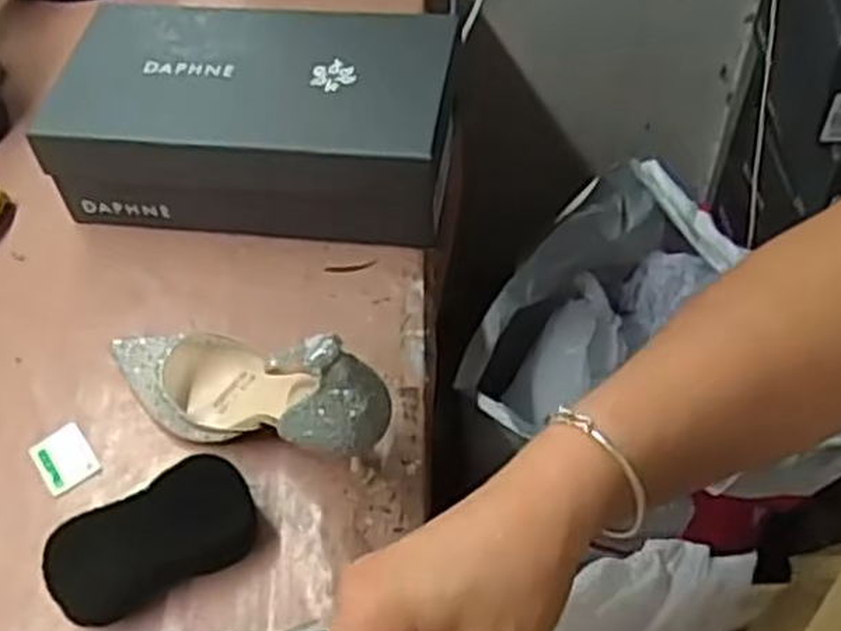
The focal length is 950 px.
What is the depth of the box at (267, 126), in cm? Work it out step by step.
Opposite edges: (29, 126), (449, 150)
True size ≈ 32.7 cm
Size in pixels = √((449 - 29)² + (150 - 126)²) = 421 px
Distance = focal length × true size / size in pixels = 950 × 32.7 / 421 = 73.8 cm
